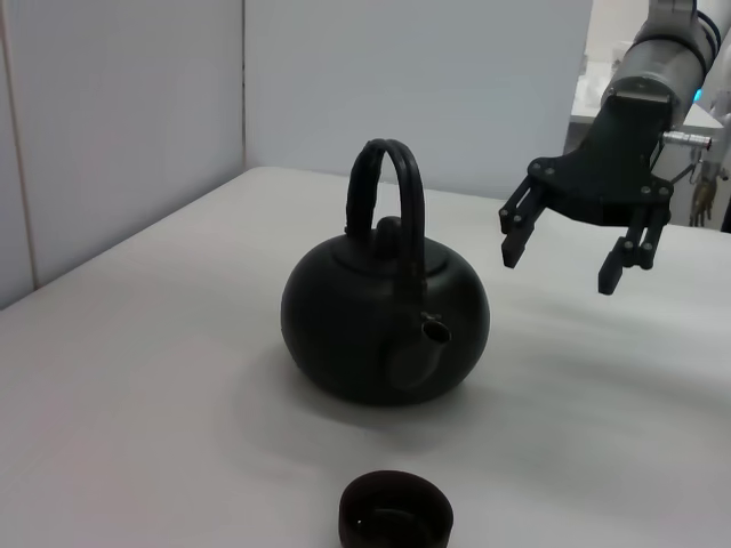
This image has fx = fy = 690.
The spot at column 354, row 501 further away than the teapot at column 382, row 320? no
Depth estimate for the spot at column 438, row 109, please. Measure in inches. 32.8 inches
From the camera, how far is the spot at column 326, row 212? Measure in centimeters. 76.4 centimeters
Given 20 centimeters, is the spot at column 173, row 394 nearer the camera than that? no
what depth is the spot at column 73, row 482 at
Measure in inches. 14.2 inches
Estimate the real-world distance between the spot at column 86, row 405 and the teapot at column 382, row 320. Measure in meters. 0.186 meters
